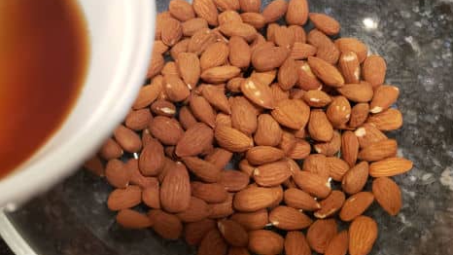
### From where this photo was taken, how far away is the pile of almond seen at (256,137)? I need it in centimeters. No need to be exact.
~41 centimeters

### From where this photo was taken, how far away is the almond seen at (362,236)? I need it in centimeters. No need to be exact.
~39 centimeters

